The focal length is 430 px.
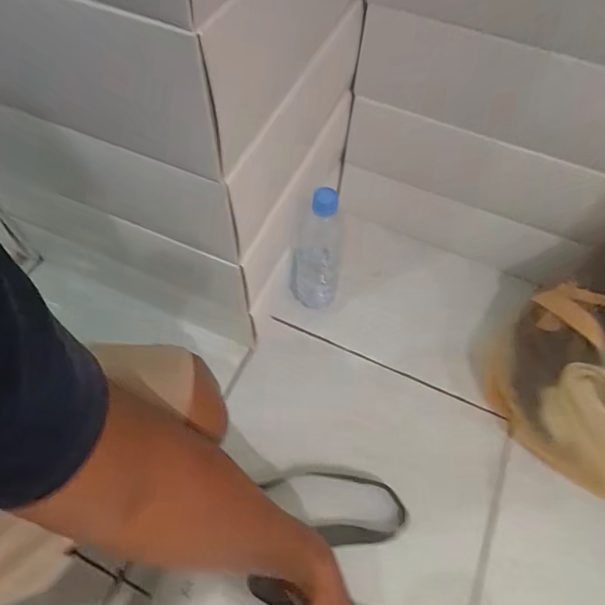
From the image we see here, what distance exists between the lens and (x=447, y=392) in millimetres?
643

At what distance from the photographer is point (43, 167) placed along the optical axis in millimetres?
452

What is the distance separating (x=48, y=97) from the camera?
0.351 meters

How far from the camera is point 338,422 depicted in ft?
2.026

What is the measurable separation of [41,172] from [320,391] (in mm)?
452

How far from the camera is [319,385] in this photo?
2.128 feet

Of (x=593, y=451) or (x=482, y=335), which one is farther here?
(x=482, y=335)

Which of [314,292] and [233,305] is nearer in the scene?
[233,305]

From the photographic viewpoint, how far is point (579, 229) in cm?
63.5

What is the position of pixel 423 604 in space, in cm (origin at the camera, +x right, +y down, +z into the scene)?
(14.7, 36.6, 51.8)

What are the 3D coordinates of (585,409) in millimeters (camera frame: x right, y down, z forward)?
(348, 132, 527)

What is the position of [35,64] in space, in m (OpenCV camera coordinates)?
(-0.205, -0.183, 0.328)

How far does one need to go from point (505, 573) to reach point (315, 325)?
0.419 meters

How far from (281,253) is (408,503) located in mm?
377

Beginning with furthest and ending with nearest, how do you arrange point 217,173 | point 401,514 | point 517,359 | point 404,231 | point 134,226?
point 404,231 > point 517,359 > point 401,514 > point 134,226 > point 217,173

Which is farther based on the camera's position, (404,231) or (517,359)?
(404,231)

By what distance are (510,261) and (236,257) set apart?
51.1 centimetres

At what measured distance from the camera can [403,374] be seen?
65.6 centimetres

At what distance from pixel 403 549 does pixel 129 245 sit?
518 mm

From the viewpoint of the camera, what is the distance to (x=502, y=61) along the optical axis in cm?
53.5

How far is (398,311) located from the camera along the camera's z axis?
706 mm

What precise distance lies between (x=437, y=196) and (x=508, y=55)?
8.89 inches

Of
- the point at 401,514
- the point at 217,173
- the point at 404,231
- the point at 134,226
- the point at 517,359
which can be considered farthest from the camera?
the point at 404,231
